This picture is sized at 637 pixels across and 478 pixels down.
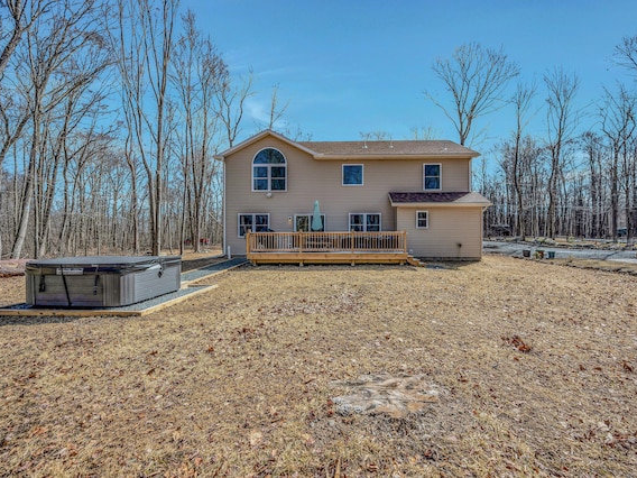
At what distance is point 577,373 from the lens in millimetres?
3454

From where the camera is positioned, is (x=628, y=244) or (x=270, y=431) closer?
(x=270, y=431)

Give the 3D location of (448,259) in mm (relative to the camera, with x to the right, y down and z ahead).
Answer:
(5877, 930, 14306)

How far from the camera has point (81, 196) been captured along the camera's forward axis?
2403 cm

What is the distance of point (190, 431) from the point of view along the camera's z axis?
2546mm

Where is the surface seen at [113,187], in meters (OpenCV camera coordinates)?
(-17.63, -4.43, 28.88)

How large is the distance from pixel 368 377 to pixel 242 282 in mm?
6709

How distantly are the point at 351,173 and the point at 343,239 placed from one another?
13.6 ft

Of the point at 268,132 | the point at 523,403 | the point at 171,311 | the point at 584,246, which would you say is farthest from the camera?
the point at 584,246

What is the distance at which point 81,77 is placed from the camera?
47.9 ft

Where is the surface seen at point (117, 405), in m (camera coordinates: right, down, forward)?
(-1.78, 1.48, 2.97)

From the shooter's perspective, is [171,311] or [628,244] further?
[628,244]

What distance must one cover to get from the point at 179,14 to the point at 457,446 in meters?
17.1

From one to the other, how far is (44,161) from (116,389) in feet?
63.6

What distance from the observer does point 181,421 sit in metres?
2.69

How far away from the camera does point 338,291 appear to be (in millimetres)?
7939

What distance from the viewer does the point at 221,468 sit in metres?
2.14

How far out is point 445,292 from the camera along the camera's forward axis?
771 cm

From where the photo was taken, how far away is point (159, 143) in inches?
507

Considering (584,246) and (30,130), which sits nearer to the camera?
(30,130)

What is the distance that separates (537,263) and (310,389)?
48.5ft

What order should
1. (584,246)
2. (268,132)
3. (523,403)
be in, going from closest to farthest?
1. (523,403)
2. (268,132)
3. (584,246)

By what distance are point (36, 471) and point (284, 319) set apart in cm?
368
